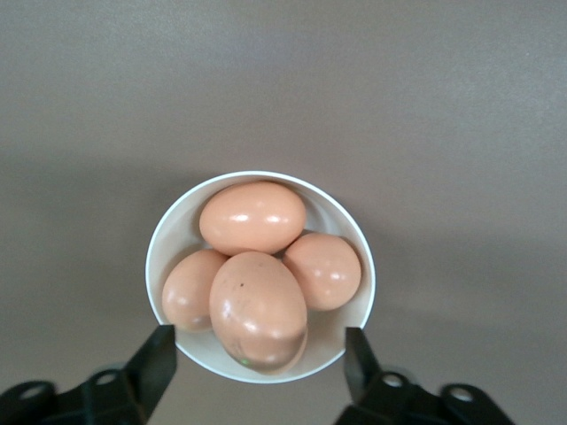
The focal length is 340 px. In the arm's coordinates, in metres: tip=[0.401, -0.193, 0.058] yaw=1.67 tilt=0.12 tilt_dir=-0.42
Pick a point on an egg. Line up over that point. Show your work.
Egg: at (258, 309)
Going straight down, the gripper lands at: (262, 338)
Gap right in the picture ~ 0.000 m
Gap up in the picture ~ 0.024 m
Picture right, in the arm's axes = (cos(yaw), sin(yaw)) = (cos(1.67), sin(1.67)) = (-0.099, 0.995)
Picture up, in the arm's axes = (-sin(yaw), cos(yaw)) = (-0.995, -0.099)
Move = gap right * picture right + gap up * picture up = 0.000 * (-0.099, 0.995) + 0.024 * (-0.995, -0.099) = (-0.024, -0.002) m
Target = tip + move = (0.401, -0.193) + (-0.024, -0.002) = (0.377, -0.195) m
Length of the move = sqrt((-0.024)**2 + (-0.002)**2) = 0.024 m
Lined up to begin with (within 0.02 m)? 0.024 >= 0.02, so no
